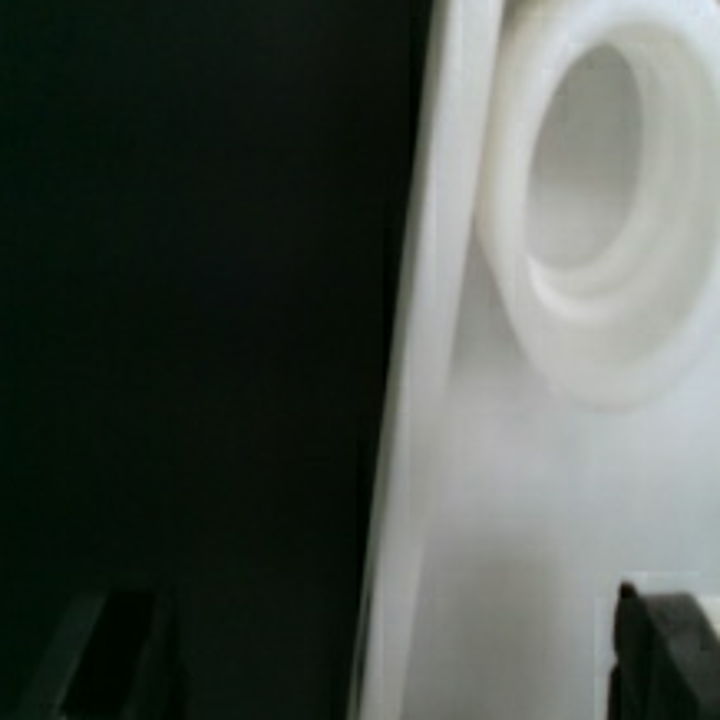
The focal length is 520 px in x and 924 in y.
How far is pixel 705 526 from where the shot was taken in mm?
107

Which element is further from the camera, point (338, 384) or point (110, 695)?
point (338, 384)

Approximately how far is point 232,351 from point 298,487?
2.2 centimetres

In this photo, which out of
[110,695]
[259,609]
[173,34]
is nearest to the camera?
[110,695]

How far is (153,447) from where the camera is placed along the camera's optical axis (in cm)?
11.4

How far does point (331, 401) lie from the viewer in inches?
4.27

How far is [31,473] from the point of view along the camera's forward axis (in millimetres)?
117

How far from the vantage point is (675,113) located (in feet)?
0.274

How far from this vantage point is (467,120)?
0.074 metres

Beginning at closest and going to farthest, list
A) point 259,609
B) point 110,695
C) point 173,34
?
point 110,695, point 173,34, point 259,609

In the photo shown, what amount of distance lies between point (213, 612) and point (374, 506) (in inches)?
1.62

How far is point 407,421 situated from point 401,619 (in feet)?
0.066

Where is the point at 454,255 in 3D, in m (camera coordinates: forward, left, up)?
(0.078, -0.014, 0.009)

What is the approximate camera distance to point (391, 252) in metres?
0.101

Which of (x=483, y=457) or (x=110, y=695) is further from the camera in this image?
(x=483, y=457)

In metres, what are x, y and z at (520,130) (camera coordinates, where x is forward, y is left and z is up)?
(0.072, -0.022, 0.018)

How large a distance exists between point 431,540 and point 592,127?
56mm

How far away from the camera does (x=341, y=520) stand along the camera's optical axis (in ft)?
0.372

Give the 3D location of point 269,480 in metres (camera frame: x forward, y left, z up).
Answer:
(0.113, 0.020, -0.015)

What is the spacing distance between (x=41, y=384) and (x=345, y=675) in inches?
2.98

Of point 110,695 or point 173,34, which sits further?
point 173,34

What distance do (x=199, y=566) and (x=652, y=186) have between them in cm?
10.1

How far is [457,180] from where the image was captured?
2.97 inches
